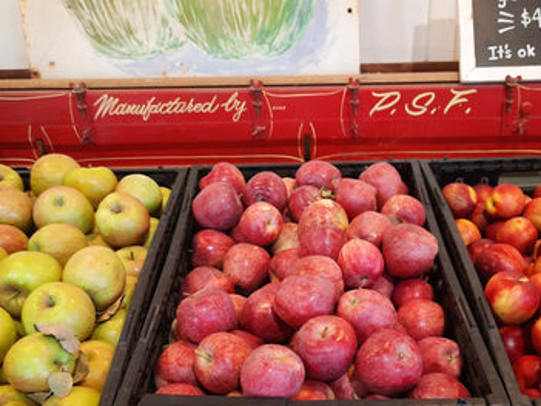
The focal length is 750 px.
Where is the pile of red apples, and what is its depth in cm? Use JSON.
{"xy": [309, 292], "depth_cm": 88.2}
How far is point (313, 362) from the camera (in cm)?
84.2
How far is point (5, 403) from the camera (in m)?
0.86
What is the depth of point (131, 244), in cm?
112.3
